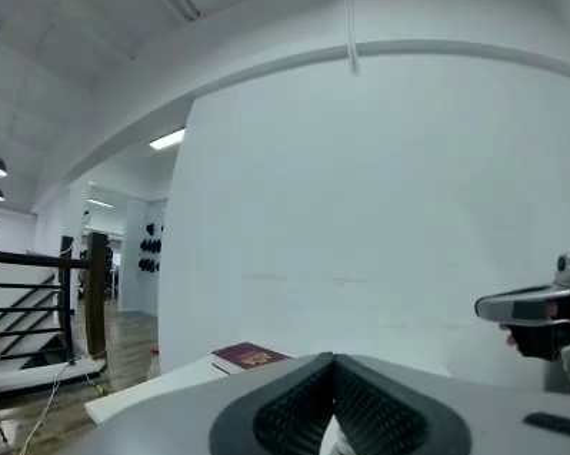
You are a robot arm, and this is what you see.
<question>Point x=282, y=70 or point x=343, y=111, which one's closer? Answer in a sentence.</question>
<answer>That's point x=343, y=111.</answer>
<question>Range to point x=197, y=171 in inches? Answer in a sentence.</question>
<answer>It's 46.2 inches away.</answer>
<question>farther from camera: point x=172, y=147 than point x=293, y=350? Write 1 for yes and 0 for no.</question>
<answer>1</answer>
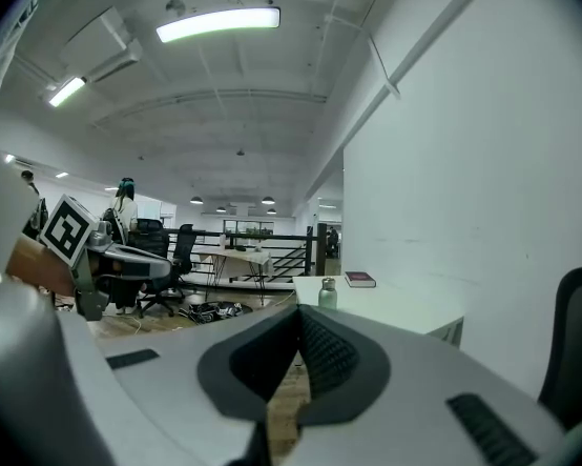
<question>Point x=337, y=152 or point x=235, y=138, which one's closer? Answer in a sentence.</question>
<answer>That's point x=337, y=152.</answer>
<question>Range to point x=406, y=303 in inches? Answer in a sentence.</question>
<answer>It's 24.1 inches away.</answer>
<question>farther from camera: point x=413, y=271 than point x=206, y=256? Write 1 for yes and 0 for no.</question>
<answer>0</answer>
